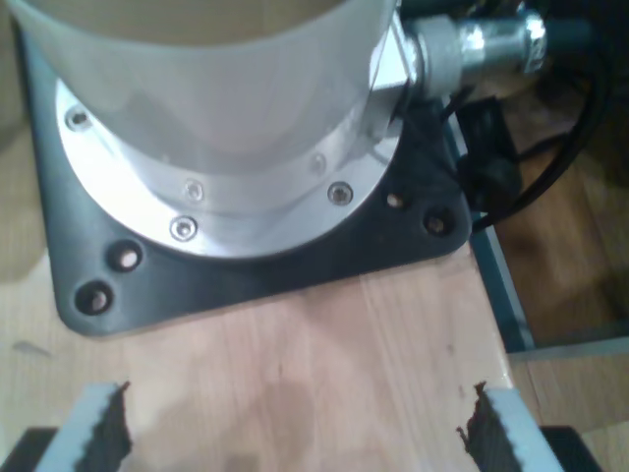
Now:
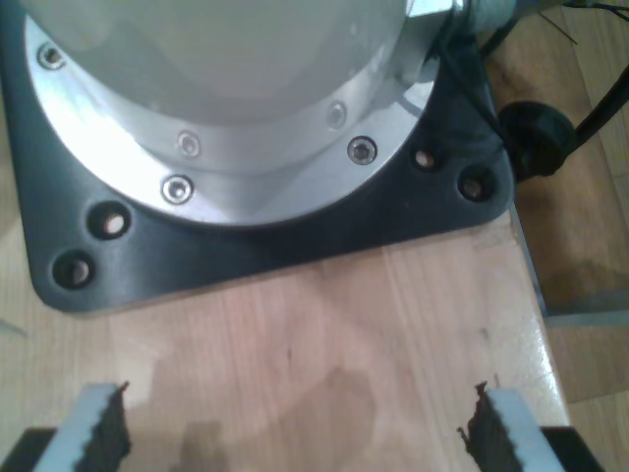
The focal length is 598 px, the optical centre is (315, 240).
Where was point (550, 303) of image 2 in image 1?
[538, 338]
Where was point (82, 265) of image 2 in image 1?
[100, 294]
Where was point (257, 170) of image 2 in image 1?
[252, 211]
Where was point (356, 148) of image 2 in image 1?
[335, 192]
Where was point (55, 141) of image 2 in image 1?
[79, 188]
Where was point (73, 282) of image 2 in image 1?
[92, 309]
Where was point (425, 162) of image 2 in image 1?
[395, 203]
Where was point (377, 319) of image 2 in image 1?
[357, 338]
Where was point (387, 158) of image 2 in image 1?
[362, 200]
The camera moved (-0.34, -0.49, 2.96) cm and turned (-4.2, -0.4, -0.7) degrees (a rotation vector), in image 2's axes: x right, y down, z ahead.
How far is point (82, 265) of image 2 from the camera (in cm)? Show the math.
Match in image 1: (100, 294)
Lens distortion: small
Corrected for the turn = (100, 294) rotated by (4.2, 0.4, 0.7) degrees = (105, 247)
Shift in x = 105 - 82 = 23 px
Pixels from centre = 105 - 315 = -210 px
Depth = (focal length * move right - pixels from centre * move ahead) / shift = (598 * (-0.34) - (-210) * 2.96) / 23 = (-203.32 - (-621.6)) / 23 = 418.28 / 23 = 18.2 cm
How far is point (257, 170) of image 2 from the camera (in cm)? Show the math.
Match in image 1: (252, 211)
Lens distortion: small
Corrected for the turn = (252, 211) rotated by (4.2, 0.4, 0.7) degrees = (256, 166)
Shift in y = 166 - 170 = -4 px, too small to triangulate
Depth by eye ~ 16.9 cm
